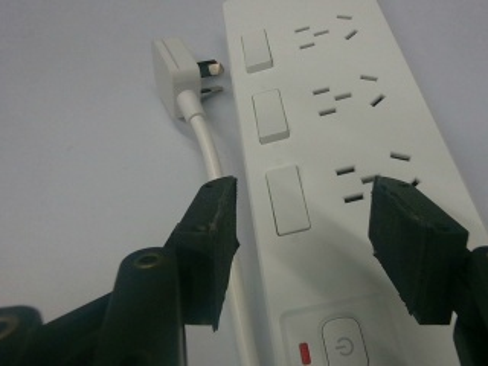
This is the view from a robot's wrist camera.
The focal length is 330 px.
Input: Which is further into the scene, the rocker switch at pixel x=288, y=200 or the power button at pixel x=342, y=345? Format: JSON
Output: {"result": "rocker switch"}
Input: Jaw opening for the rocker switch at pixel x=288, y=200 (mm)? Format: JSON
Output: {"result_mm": 14}
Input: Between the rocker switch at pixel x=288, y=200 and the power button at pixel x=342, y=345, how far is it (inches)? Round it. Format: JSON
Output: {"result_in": 2}
